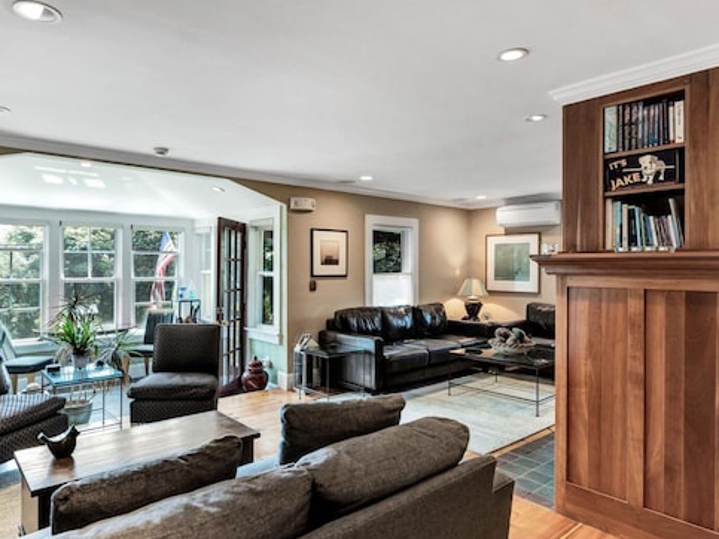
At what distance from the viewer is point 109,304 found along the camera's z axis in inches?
245

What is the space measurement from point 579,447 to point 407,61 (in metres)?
2.20

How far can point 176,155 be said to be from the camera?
4219 millimetres

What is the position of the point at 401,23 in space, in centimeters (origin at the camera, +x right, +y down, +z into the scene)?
(16, -99, 203)

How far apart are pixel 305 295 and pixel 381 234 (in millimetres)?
1584

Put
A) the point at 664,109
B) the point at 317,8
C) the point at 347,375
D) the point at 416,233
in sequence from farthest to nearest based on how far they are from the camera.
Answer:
1. the point at 416,233
2. the point at 347,375
3. the point at 664,109
4. the point at 317,8

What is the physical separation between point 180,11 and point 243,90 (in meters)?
0.84

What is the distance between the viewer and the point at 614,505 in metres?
2.56

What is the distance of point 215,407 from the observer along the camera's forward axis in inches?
151

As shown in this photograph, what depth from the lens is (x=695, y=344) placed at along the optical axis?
2354mm

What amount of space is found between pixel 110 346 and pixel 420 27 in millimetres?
4241

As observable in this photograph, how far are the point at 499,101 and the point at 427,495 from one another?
2422mm

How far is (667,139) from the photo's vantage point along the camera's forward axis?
2.50 m

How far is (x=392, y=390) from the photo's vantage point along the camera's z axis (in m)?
5.33

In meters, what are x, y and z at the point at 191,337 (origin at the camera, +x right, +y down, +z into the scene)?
(-1.49, 0.60, 4.17)

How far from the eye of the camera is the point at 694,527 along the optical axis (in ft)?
7.59

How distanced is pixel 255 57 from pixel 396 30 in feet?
2.24

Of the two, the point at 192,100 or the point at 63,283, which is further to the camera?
the point at 63,283

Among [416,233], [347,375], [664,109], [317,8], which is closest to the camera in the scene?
[317,8]

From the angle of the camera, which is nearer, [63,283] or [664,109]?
[664,109]

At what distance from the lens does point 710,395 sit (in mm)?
2305

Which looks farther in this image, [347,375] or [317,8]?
[347,375]

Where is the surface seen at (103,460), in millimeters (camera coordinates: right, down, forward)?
(-1179, 880, 2121)
